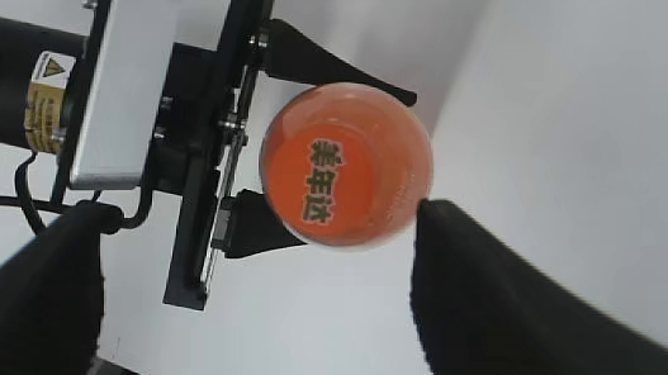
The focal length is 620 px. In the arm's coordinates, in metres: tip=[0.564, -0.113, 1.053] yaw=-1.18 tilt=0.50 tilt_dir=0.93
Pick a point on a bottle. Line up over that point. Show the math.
Bottle: pixel (345, 156)
Going straight down, the gripper lands at: (303, 214)
Gap right in the image ≈ 0.011 m
Gap up in the image ≈ 0.016 m
Image right, in the arm's axes = (cos(yaw), sin(yaw)) = (cos(-1.18), sin(-1.18)) = (0.381, -0.925)
Image up, in the arm's axes = (-sin(yaw), cos(yaw)) = (0.925, 0.381)
Move = gap right · image right + gap up · image up = 0.011 · (0.381, -0.925) + 0.016 · (0.925, 0.381) = (0.019, -0.004) m
New position = tip + move = (0.564, -0.113) + (0.019, -0.004) = (0.583, -0.117) m
Distance to move = √(0.019² + (-0.004)²) = 0.019 m
Lined up before moving (within 0.02 m)? 0.019 < 0.02, so yes
